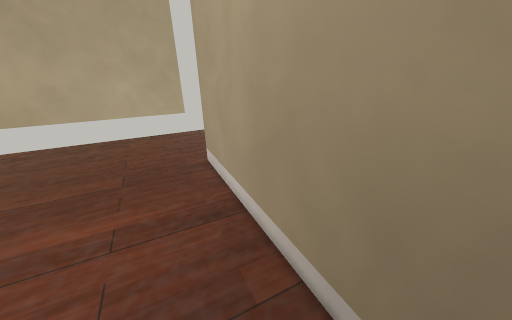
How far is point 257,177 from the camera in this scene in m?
0.768

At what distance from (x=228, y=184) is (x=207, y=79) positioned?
0.575 meters

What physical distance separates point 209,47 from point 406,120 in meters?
0.950

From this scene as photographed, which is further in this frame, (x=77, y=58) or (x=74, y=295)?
(x=77, y=58)

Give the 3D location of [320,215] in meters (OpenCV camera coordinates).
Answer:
(0.150, 0.129, 0.486)

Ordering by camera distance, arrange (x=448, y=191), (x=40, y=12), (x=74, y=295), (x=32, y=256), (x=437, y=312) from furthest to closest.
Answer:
1. (x=40, y=12)
2. (x=32, y=256)
3. (x=74, y=295)
4. (x=437, y=312)
5. (x=448, y=191)

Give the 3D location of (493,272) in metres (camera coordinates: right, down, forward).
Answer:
(0.266, 0.126, 0.234)

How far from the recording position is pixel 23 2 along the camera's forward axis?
2.241m

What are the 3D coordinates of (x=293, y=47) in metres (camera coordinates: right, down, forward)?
(0.083, -0.249, 0.462)

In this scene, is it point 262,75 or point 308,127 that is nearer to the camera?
point 308,127

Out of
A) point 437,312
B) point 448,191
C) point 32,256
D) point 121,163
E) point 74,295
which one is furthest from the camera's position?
point 121,163

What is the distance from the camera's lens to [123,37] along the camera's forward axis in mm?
2707

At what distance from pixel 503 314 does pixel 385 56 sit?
13.27 inches

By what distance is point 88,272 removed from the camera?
648 millimetres

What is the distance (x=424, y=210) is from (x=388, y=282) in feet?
0.516

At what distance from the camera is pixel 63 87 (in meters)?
2.607

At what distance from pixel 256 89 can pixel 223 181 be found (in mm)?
661

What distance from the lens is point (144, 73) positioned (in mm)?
2937

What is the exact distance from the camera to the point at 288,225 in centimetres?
62.9

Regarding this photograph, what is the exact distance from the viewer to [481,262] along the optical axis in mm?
242

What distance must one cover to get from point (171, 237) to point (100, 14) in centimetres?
312.9

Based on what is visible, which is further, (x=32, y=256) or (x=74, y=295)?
(x=32, y=256)

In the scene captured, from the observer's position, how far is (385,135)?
0.315 meters
